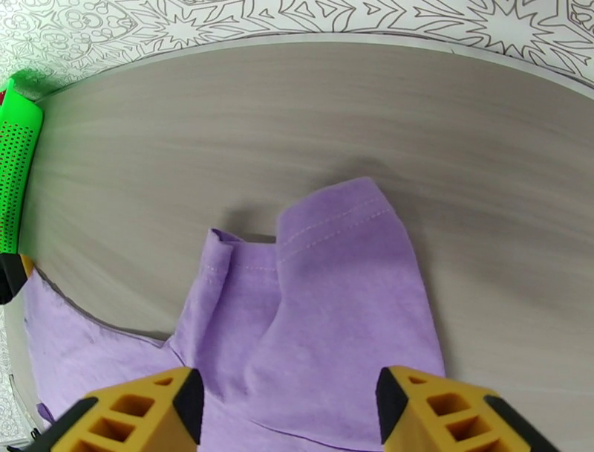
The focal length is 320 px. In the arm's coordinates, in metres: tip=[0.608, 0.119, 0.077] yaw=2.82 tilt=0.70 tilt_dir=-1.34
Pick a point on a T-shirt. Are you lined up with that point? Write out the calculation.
T-shirt: at (335, 313)
Spot straight below the gripper: (347, 344)
Offset right in the image ~ -0.005 m
Offset up in the image ~ 0.016 m
Image right, in the arm's axes = (cos(yaw), sin(yaw)) = (cos(2.82), sin(2.82)) = (-0.949, 0.316)
Image up, in the arm's axes = (-sin(yaw), cos(yaw)) = (-0.316, -0.949)
Move = offset right * image right + offset up * image up = -0.005 * (-0.949, 0.316) + 0.016 * (-0.316, -0.949) = (0.000, -0.017) m
Target = tip + move = (0.608, 0.119) + (0.000, -0.017) = (0.608, 0.102) m
Distance to move = sqrt(0.000**2 + (-0.017)**2) = 0.017 m
Lined up (within 0.02 m)? 0.017 < 0.02, so yes
